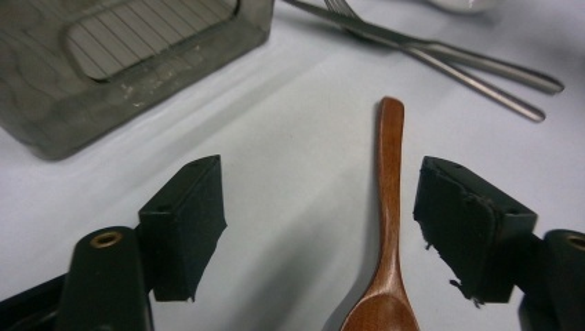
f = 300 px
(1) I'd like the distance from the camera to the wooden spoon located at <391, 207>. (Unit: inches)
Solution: 6.1 in.
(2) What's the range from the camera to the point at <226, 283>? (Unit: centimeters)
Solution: 13.0 cm.
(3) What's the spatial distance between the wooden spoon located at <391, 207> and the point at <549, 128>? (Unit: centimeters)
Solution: 15.4 cm.
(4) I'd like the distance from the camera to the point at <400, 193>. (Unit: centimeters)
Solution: 16.6 cm.
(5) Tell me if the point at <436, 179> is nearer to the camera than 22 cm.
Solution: Yes.
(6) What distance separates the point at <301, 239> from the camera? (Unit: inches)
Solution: 5.7 in.
